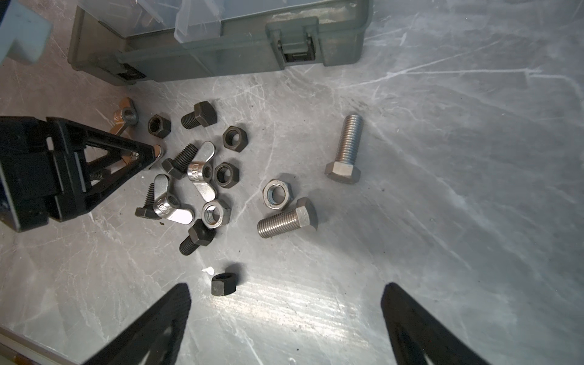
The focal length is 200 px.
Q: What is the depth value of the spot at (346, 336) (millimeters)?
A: 159 millimeters
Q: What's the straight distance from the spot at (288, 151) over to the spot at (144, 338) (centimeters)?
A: 15.0 centimeters
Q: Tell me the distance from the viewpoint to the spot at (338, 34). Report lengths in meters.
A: 0.140 meters
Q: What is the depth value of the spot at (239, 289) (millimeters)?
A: 188 millimeters
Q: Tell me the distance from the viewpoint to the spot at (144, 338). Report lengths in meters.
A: 0.066 meters
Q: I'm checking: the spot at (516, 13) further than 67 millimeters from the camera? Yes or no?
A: yes
